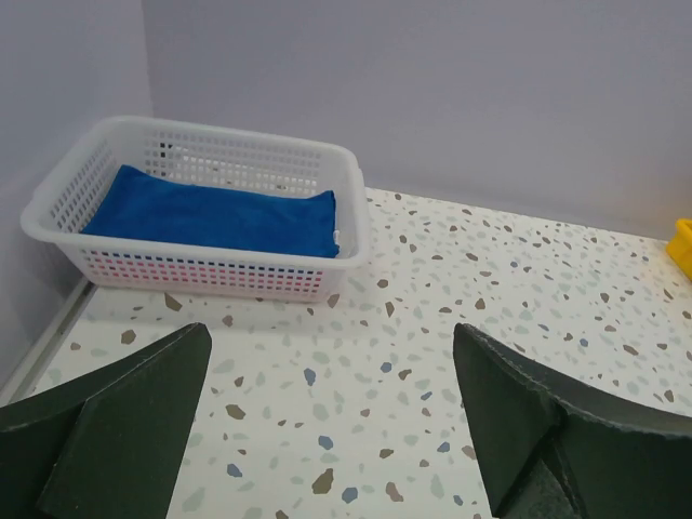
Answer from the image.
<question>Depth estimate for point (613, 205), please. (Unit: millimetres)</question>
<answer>829 millimetres</answer>
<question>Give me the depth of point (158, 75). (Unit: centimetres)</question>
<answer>67.3 centimetres</answer>
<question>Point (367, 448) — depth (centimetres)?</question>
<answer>40.9 centimetres</answer>
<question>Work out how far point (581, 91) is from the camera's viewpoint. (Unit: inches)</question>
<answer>26.8 inches</answer>
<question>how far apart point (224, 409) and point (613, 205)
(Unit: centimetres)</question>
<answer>81.0 centimetres</answer>
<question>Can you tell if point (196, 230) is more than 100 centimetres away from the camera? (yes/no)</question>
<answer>no</answer>
